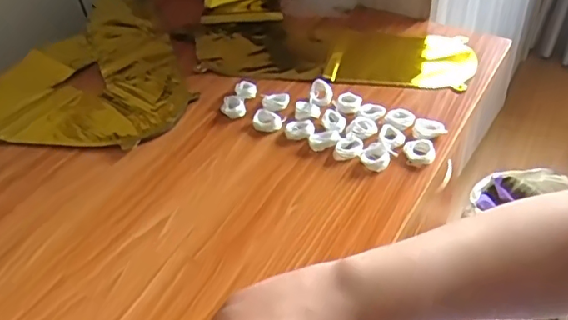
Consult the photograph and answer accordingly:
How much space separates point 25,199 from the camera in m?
0.546

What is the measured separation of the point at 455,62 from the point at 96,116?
1.410 ft

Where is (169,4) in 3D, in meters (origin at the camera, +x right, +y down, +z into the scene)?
(-0.191, -0.260, 0.908)

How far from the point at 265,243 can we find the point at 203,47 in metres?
0.334

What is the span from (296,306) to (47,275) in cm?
24.6

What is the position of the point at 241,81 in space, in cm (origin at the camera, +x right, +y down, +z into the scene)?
(-5.2, -9.5, 65.3)

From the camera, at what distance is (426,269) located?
38.7 centimetres

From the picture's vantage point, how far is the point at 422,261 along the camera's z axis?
38.7 cm

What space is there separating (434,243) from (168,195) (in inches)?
10.31

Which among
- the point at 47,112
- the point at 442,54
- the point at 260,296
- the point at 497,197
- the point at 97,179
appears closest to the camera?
the point at 260,296

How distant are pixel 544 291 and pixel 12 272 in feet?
1.429

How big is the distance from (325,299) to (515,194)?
1040 mm

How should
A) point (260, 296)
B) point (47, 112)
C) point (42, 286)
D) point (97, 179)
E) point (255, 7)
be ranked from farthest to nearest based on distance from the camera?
point (255, 7) > point (47, 112) > point (97, 179) > point (42, 286) > point (260, 296)

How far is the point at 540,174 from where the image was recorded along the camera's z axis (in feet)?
4.142

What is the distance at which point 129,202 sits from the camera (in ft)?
1.752

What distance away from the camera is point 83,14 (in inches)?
34.32

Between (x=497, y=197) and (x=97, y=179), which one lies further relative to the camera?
(x=497, y=197)

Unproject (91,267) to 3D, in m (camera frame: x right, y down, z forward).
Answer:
(-0.170, 0.094, 0.479)

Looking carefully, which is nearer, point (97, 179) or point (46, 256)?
point (46, 256)

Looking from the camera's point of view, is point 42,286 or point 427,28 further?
point 427,28

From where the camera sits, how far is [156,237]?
494mm

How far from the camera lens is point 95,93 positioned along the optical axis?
66.2cm

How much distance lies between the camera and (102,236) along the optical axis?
506 mm
